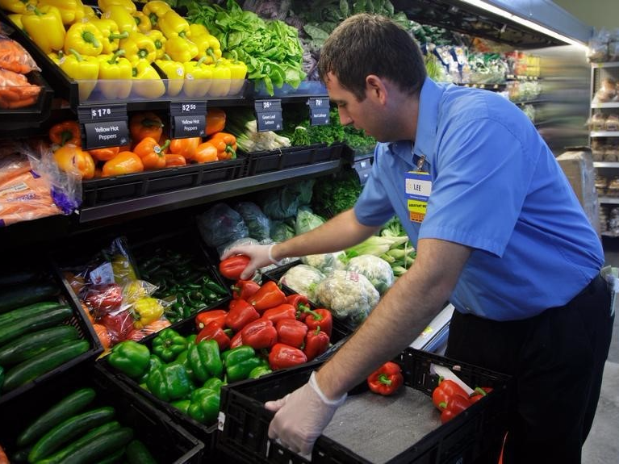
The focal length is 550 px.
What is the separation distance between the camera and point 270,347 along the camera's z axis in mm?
2354

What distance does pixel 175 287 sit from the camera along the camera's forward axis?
281 cm

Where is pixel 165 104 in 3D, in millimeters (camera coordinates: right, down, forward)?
(-575, -511, 2189)

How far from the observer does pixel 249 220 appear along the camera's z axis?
3320mm

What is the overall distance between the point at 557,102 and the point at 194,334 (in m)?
7.49

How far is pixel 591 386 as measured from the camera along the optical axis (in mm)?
2008

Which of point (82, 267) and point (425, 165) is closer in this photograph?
point (425, 165)

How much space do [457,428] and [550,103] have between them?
7819 mm

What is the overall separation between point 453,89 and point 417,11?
3709 millimetres

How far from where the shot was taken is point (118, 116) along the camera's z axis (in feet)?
6.45

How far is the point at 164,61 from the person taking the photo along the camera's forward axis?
2.34 metres

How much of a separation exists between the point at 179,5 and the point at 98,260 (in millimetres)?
1372

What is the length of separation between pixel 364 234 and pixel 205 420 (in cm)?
92

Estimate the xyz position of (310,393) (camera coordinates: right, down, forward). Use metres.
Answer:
(0.00, 0.40, 1.36)

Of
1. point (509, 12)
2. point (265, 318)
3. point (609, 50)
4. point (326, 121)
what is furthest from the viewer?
point (609, 50)

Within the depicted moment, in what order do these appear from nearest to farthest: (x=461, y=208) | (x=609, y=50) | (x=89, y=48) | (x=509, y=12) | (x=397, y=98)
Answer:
(x=461, y=208) → (x=397, y=98) → (x=89, y=48) → (x=509, y=12) → (x=609, y=50)

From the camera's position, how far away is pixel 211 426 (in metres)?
1.88

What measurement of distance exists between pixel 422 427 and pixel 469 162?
3.03 feet

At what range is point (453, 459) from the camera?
4.83ft

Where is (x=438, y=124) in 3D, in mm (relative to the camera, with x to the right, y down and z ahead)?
(370, -308, 1567)

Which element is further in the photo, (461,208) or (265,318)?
(265,318)

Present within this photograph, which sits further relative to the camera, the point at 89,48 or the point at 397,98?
the point at 89,48

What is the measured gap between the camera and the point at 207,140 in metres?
2.67
